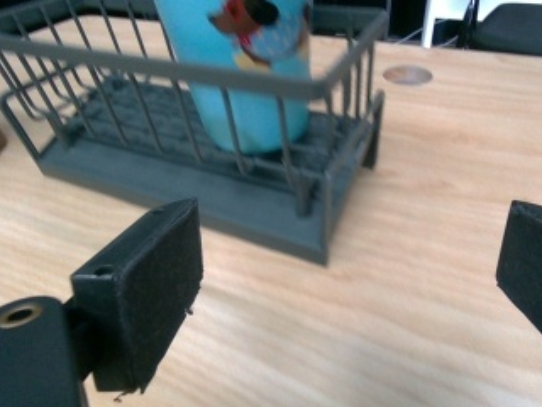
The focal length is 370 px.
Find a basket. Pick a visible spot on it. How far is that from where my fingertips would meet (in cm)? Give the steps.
Where the fingertips would meet: pixel (341, 224), depth ≈ 11.2 cm
Basket: pixel (80, 53), depth ≈ 17.6 cm
Forward = object depth - fingertip depth = 17.6 - 11.2 = 6.4 cm
Right of the fingertips ≈ -12.1 cm
Down from the fingertips ≈ -7.9 cm
Total distance = √(forward² + right² + down²) = √(6.4² + (-12.1)² + (-7.9)²) = 15.8 cm
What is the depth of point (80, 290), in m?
0.06
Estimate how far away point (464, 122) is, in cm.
30.2
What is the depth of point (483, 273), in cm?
19.1
